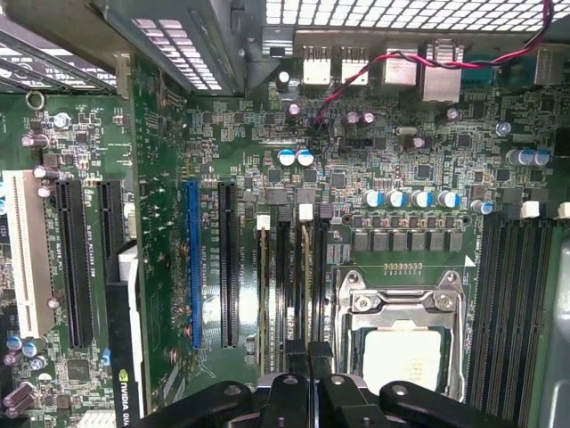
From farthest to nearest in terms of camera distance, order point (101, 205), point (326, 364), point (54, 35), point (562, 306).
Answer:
point (562, 306), point (101, 205), point (326, 364), point (54, 35)

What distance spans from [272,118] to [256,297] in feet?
0.315

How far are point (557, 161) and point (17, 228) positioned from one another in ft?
0.931

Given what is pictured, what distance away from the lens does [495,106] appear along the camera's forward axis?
0.185 m

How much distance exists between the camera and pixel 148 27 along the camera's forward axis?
89 millimetres

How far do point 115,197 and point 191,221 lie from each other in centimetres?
4.1

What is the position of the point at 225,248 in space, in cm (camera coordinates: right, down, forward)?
(-3.1, 1.5, 18.7)

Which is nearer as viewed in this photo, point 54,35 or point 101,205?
point 54,35

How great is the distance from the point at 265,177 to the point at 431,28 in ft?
0.326

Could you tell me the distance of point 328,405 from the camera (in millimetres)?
94

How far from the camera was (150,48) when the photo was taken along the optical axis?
0.343 ft

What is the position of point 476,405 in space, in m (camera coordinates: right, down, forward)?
(0.115, 0.111, 0.208)

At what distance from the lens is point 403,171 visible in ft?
0.618

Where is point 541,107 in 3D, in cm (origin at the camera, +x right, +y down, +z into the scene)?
(13.8, -6.0, 18.6)

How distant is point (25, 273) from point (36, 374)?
0.067 metres

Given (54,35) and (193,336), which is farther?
(193,336)

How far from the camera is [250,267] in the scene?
19.3 centimetres

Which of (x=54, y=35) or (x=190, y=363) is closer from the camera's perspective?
(x=54, y=35)

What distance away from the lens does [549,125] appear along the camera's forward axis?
188 millimetres

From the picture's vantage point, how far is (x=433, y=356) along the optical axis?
19.7 centimetres

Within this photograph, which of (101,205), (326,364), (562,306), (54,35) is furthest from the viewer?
(562,306)

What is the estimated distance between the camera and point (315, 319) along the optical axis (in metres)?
0.198

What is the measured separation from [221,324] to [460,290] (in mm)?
135
